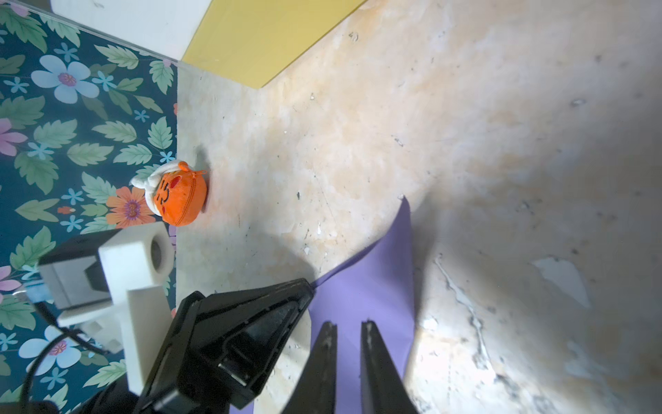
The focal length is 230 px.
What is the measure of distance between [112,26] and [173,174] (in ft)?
0.756

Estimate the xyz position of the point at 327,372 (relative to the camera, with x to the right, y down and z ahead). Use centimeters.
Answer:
(-0.4, 4.7, 6.8)

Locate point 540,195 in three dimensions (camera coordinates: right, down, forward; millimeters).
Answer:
(82, -2, 96)

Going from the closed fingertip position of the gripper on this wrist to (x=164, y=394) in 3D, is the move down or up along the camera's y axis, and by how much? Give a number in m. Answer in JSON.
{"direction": "down", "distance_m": 0.044}

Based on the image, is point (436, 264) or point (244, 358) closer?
point (436, 264)

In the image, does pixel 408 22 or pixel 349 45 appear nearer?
pixel 408 22

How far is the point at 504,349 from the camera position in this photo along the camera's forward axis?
10.3 cm

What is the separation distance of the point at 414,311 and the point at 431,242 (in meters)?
0.038

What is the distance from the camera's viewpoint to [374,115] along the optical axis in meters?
0.154

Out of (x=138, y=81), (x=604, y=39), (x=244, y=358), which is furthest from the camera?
(x=138, y=81)

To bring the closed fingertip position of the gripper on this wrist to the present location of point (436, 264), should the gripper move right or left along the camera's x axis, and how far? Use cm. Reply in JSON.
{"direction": "right", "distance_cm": 5.0}

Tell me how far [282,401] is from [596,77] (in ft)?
0.983

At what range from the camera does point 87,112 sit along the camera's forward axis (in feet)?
1.706

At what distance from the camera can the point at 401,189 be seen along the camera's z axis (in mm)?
140

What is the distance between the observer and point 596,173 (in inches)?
3.36

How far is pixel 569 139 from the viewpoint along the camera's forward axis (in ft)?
0.297

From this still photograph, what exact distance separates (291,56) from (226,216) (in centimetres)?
22.2

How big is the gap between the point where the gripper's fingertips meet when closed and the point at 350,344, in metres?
0.081

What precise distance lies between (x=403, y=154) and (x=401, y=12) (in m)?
0.082

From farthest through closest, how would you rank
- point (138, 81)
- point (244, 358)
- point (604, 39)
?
point (138, 81) > point (244, 358) > point (604, 39)

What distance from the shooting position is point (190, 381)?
129 mm

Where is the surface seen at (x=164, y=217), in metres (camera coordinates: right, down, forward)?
(-0.275, 0.023, 0.360)

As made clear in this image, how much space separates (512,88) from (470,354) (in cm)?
11.7

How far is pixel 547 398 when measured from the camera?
9.3cm

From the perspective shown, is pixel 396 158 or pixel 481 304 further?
pixel 396 158

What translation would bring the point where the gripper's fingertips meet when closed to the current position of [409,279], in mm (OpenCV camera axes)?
(39, -9, 38)

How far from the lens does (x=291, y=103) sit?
22.2 cm
